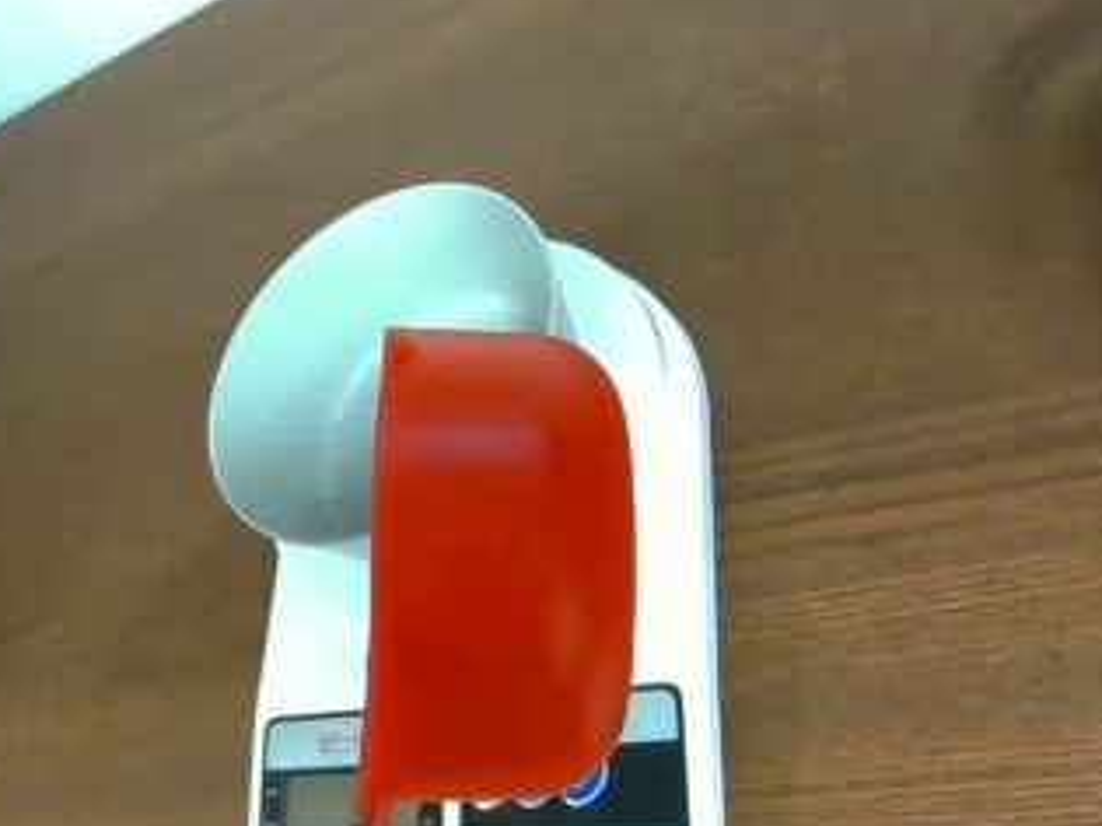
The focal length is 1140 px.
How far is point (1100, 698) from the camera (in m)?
0.268
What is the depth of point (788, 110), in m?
0.398
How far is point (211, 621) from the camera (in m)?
0.445
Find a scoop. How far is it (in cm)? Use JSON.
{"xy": [505, 449], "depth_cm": 9.6}
